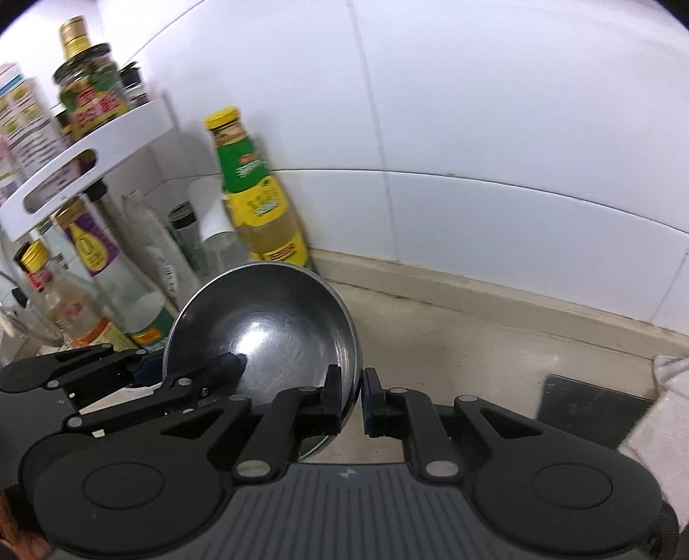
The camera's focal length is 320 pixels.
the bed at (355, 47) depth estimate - Not in frame.
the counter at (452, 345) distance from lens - 0.351 m.
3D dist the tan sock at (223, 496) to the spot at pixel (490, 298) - Not found.
